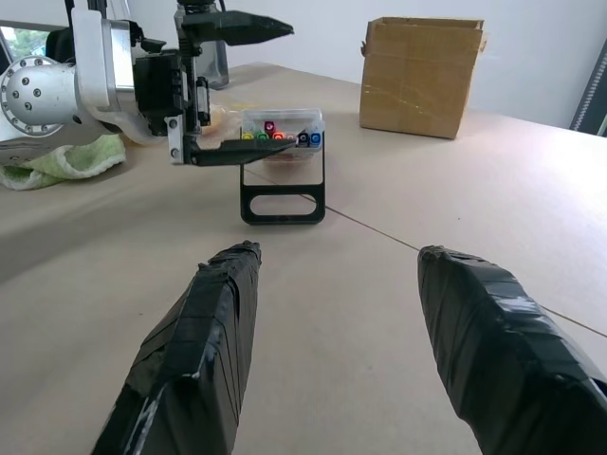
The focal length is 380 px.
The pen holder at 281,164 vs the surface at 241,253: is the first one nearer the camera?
No.

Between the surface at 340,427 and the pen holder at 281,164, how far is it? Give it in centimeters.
Looks like 28.9 centimeters.

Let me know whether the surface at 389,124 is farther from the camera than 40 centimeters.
Yes.

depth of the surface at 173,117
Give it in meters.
Estimated at 0.258 meters.

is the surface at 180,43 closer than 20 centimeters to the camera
No.

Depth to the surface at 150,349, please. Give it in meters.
That's 0.061 meters.

